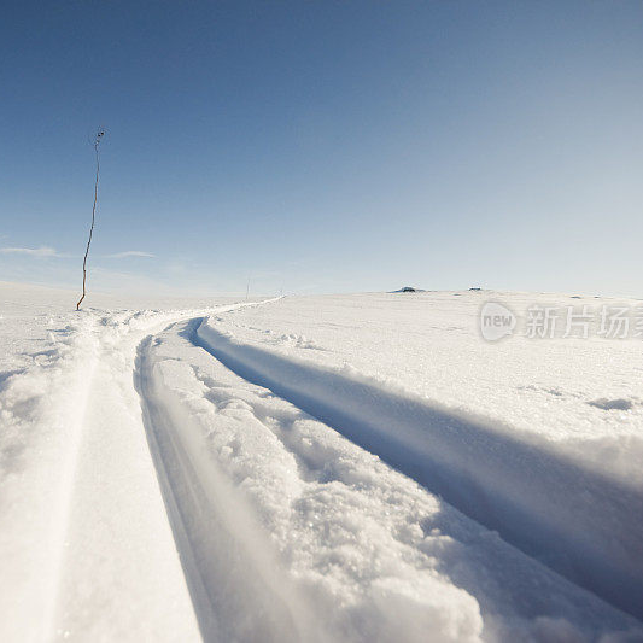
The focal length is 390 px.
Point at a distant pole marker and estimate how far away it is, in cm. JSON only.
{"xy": [94, 208], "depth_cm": 372.8}
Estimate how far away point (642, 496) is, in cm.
80.6
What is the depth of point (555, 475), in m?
0.858
